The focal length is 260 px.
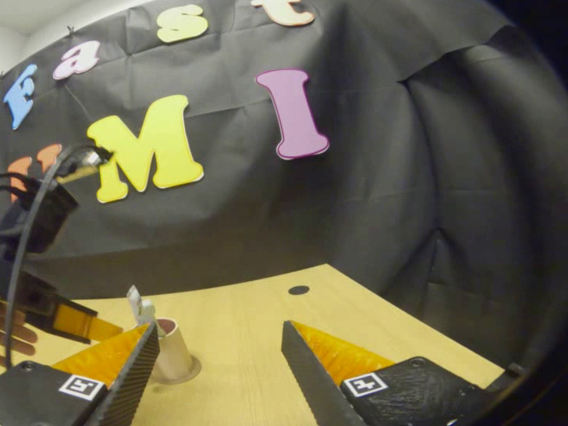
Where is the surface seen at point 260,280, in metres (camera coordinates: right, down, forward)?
(-0.064, 0.225, 0.711)

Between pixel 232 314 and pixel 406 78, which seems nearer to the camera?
pixel 232 314

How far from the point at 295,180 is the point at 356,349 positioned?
1.980 ft

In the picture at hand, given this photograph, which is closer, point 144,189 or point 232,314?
point 232,314

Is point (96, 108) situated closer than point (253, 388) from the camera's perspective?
No

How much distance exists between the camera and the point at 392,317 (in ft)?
1.312

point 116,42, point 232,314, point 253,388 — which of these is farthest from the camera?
point 116,42

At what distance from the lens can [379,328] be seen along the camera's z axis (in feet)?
1.241

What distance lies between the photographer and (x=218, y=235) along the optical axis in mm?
671

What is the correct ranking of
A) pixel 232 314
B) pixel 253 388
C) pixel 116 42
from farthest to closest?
pixel 116 42 > pixel 232 314 > pixel 253 388

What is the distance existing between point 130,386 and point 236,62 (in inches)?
34.03

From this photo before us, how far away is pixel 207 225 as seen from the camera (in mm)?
659

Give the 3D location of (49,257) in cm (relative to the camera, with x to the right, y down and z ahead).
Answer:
(-74.9, 17.1, 53.2)

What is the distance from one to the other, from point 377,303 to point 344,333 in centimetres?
12.4

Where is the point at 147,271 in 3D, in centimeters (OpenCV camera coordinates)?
(-39.2, 19.9, 63.6)

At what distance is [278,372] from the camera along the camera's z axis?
0.992ft

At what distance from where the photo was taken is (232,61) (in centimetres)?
65.3

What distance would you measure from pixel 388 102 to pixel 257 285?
744 millimetres

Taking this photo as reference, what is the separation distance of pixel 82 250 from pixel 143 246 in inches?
8.49

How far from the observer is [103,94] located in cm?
60.1

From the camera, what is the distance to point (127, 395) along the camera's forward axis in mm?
61

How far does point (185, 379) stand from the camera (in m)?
0.280

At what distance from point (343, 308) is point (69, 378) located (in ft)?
1.650
